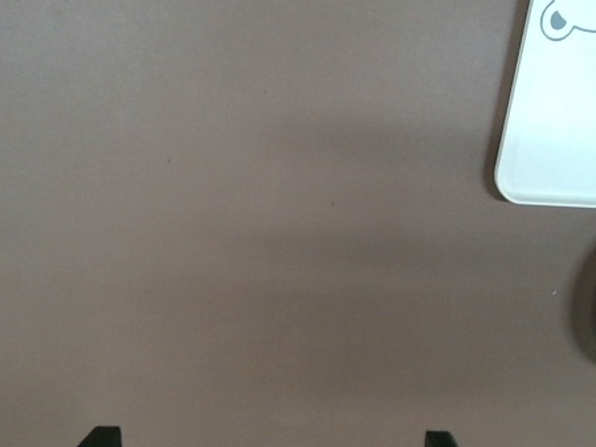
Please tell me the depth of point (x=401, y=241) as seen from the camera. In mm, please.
520

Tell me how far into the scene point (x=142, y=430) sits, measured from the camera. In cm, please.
54.0

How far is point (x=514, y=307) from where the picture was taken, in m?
0.561

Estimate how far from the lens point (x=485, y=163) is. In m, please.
0.509

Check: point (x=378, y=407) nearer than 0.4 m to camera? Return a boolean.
False

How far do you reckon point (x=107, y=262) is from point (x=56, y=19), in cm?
21.0

